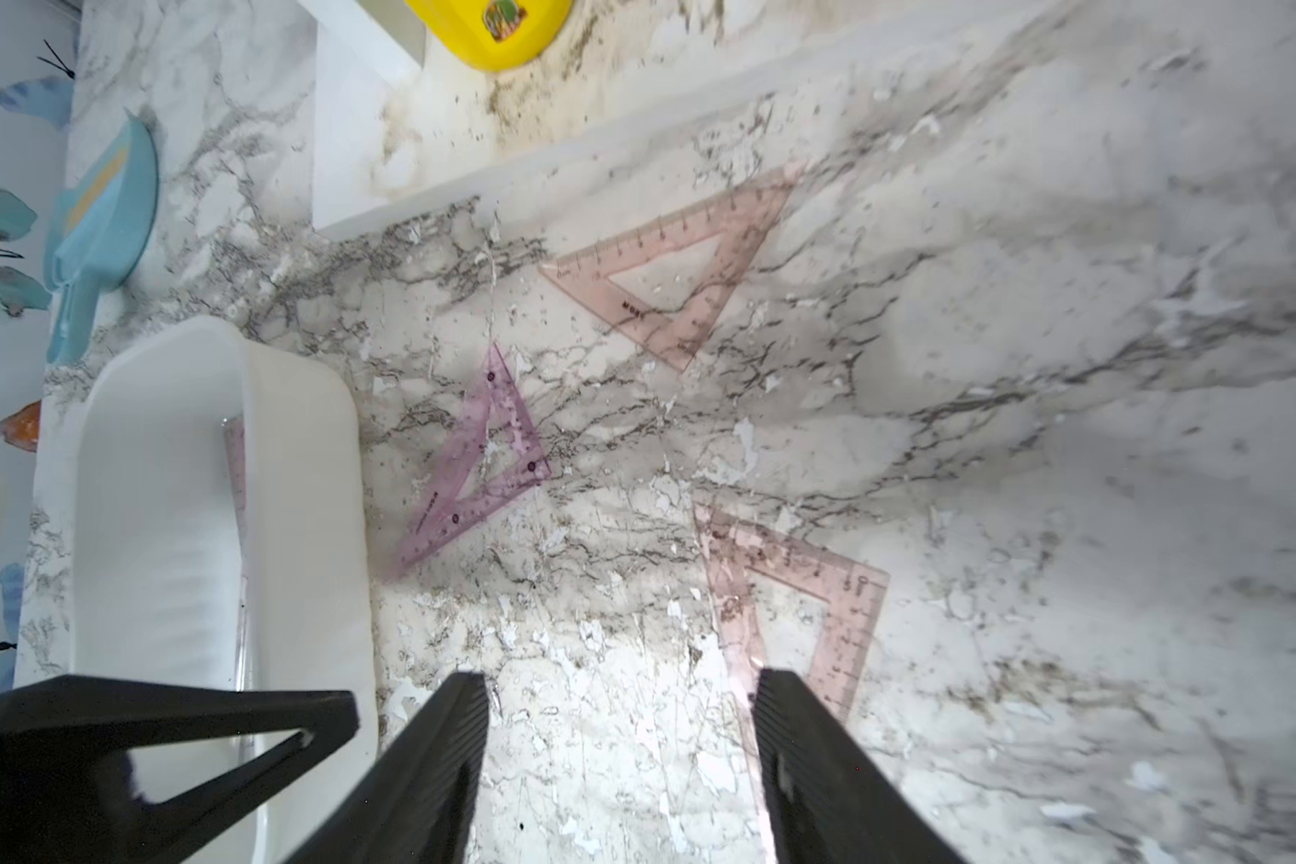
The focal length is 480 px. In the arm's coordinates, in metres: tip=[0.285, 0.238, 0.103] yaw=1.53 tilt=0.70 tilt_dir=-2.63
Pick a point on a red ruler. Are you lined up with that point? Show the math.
Red ruler: at (741, 214)
Where the gripper would land, going straight down: (715, 601)
Offset right in the picture ~ 0.013 m
Offset up in the picture ~ 0.140 m
Picture right, in the arm's axes = (cos(yaw), sin(yaw)) = (cos(1.53), sin(1.53)) = (0.041, 0.999)
Picture up, in the arm's axes = (-sin(yaw), cos(yaw)) = (-0.999, 0.041)
Move = offset right * picture right + offset up * picture up = 0.013 * (0.041, 0.999) + 0.140 * (-0.999, 0.041) = (-0.139, 0.019) m
Target = tip + move = (0.285, 0.238) + (-0.139, 0.019) = (0.146, 0.257) m
Distance to move = sqrt((-0.139)**2 + 0.019**2) = 0.140 m
Lined up (within 0.02 m)? 0.140 >= 0.02, so no
